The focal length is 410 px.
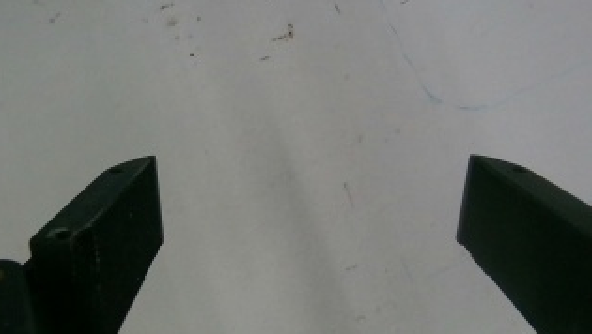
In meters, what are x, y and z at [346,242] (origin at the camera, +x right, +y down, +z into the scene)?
(0.027, 0.042, 0.227)

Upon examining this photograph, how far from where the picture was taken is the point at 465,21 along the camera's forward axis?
0.241m

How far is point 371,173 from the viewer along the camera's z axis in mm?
231

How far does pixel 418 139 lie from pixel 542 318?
162 mm

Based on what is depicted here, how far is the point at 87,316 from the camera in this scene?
0.067 meters

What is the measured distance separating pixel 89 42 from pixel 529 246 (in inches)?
9.18

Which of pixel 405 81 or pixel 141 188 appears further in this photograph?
pixel 405 81

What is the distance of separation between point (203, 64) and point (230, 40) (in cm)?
2.1

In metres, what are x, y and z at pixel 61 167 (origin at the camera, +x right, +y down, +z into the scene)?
(-0.130, 0.001, 0.218)

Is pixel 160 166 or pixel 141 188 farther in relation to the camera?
pixel 160 166

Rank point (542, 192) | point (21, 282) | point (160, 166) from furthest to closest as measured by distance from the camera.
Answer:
1. point (160, 166)
2. point (542, 192)
3. point (21, 282)

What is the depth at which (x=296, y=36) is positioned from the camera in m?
0.233

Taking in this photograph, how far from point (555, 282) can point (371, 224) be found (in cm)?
15.4

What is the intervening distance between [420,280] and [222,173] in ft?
0.403

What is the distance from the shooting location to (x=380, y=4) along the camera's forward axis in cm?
23.8

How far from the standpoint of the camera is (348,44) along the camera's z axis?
9.24 inches

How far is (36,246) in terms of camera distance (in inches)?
2.48

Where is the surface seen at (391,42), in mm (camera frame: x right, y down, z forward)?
(55, -72, 237)

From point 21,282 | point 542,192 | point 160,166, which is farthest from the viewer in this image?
point 160,166

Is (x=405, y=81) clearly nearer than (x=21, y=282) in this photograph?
No

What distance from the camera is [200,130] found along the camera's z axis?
0.738 ft

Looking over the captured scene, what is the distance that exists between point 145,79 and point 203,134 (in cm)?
4.6

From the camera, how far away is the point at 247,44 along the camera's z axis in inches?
9.06
